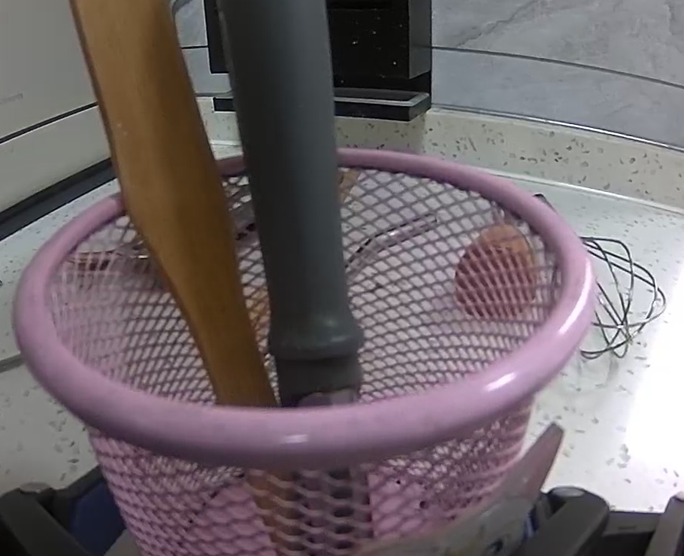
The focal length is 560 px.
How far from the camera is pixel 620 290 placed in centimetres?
25.0

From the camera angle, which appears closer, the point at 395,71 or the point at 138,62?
the point at 138,62

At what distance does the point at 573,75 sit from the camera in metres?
0.35

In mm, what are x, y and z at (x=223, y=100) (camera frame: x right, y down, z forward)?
(-88, -136, 407)

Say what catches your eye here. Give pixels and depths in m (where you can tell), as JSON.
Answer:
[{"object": "wooden spatula", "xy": [152, 136], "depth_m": 0.093}, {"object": "grey-handled utensil", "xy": [290, 136], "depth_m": 0.088}, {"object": "pink mesh holder", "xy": [299, 434]}]

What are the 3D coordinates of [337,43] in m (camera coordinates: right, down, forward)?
(-0.001, -0.158, 0.356)

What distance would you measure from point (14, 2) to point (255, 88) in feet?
1.06

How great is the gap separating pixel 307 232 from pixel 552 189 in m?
0.32

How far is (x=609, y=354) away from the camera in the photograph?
20.7 cm

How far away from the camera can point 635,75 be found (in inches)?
12.84

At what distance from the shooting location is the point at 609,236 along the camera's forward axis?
0.30 meters

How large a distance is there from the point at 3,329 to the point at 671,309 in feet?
1.04

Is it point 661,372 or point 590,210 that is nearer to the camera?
point 661,372

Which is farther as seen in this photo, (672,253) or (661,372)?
(672,253)

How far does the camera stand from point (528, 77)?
1.183ft

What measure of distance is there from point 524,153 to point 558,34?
0.09 metres

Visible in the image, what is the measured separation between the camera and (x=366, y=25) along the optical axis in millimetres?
341

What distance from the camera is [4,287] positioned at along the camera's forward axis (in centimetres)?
26.6
